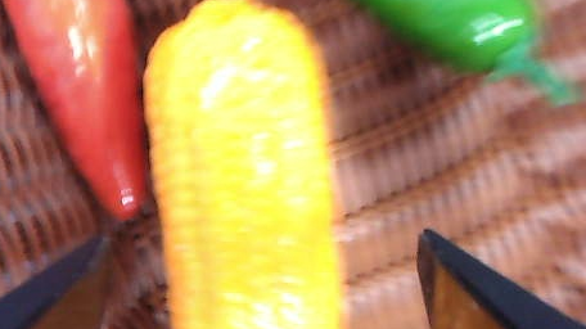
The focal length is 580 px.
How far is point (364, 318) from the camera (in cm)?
18.6
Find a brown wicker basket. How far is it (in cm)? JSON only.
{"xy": [555, 194], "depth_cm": 18.4}
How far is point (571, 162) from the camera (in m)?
0.178
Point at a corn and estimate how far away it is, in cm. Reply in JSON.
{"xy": [235, 115], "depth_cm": 14.1}
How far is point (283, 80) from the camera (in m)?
0.143
